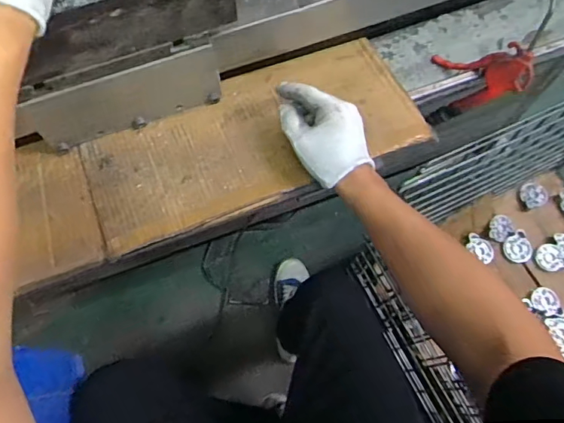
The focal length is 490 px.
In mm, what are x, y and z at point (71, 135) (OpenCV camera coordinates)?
(-247, -90, 575)

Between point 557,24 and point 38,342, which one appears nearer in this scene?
point 557,24

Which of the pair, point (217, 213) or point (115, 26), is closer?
point (115, 26)

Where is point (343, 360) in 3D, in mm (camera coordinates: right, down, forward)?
(98, 236, 776)

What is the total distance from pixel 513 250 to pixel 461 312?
2.938 feet

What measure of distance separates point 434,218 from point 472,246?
0.150m

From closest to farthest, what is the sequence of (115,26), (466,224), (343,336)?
(115,26) < (343,336) < (466,224)

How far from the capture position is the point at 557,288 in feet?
4.036

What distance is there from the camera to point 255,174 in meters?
0.567

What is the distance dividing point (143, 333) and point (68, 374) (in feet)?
1.732

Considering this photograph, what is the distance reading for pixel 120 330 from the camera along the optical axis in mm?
1294

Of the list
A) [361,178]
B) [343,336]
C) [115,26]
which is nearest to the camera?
[115,26]

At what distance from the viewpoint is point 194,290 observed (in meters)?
1.318

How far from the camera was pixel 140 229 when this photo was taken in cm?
53.6

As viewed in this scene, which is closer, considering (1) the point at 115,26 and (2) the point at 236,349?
(1) the point at 115,26

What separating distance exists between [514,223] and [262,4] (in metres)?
1.001

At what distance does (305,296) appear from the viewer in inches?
32.08

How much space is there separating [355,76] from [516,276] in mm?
850

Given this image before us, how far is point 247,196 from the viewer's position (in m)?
0.553

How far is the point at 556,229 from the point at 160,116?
1.127 meters

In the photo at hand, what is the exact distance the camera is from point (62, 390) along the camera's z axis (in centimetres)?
75.3

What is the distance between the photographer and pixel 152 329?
1304 millimetres

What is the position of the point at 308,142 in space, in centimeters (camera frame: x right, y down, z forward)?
(2.8, -7.3, 52.0)
